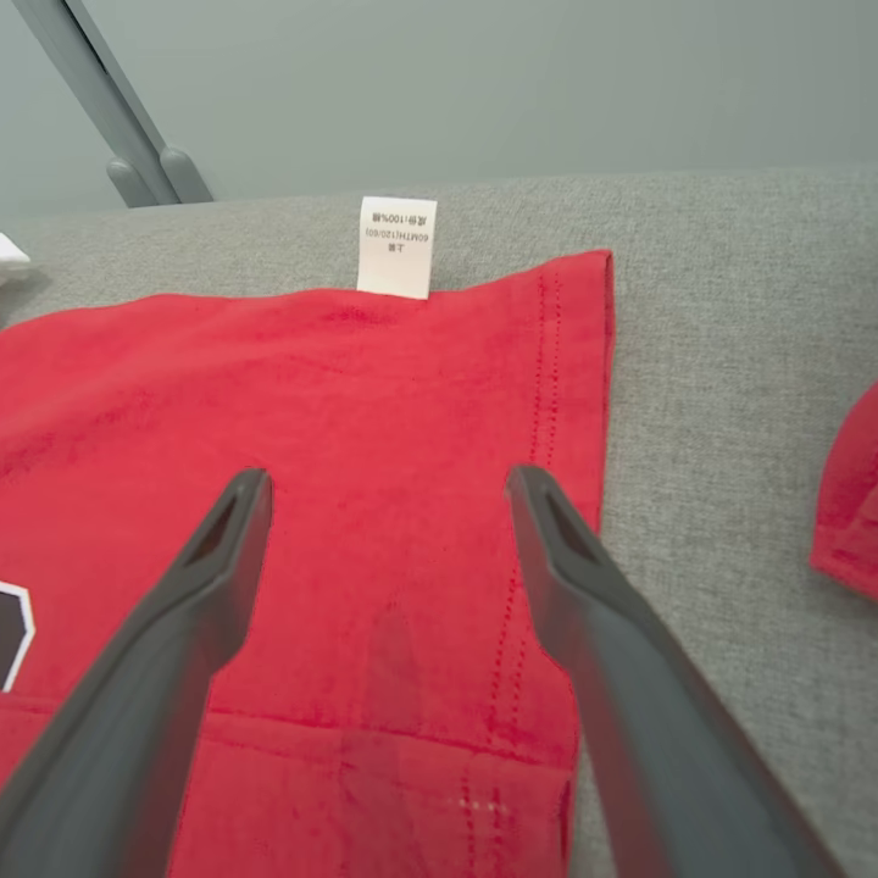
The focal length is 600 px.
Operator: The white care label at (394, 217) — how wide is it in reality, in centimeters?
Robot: 2.4 centimeters wide.
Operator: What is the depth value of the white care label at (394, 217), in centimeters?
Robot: 18.9 centimeters.
